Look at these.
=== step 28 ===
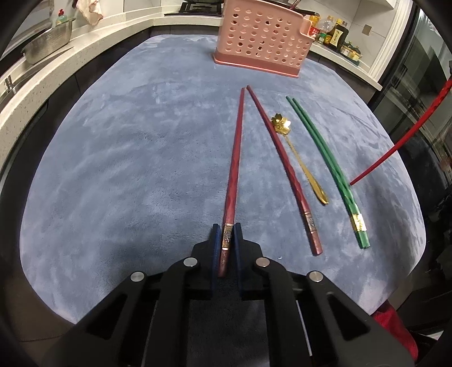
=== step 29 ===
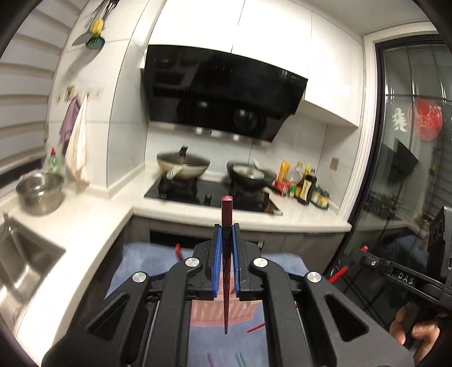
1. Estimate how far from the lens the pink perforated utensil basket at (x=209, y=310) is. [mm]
Roughly 306 mm from the viewpoint.
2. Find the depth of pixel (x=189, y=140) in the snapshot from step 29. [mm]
It's roughly 1217 mm from the lens.
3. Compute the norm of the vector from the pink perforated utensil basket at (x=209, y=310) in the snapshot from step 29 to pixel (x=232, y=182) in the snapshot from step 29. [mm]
It's about 917 mm.
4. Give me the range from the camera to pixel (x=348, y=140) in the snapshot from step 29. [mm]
That's 1048 mm.
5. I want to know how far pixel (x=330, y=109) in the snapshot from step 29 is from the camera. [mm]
872 mm.
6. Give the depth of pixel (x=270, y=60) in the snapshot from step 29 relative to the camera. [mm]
It's about 742 mm away.
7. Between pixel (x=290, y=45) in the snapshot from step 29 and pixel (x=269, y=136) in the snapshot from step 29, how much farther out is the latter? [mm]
By about 458 mm.
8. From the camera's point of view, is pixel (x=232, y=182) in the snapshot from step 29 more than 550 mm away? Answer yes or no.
yes
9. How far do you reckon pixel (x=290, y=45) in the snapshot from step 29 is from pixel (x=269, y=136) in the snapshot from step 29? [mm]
That's roughly 662 mm.
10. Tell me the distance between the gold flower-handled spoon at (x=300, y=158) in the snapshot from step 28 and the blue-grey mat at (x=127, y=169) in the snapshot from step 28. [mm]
It's about 175 mm.
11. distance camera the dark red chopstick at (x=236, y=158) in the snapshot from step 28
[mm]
161 mm.
